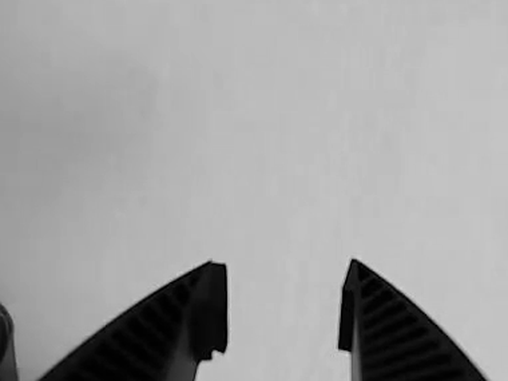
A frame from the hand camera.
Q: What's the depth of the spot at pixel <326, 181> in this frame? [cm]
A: 26.7 cm
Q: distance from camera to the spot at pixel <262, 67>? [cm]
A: 27.2 cm
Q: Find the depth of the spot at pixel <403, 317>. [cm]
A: 10.9 cm
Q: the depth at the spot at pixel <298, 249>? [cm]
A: 26.3 cm
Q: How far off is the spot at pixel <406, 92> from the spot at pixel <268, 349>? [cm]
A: 12.7 cm
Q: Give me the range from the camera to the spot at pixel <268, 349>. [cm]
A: 25.7 cm
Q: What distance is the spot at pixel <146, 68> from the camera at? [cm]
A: 27.3 cm
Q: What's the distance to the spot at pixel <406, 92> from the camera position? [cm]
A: 27.1 cm
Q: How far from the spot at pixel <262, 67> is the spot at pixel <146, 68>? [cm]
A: 5.2 cm
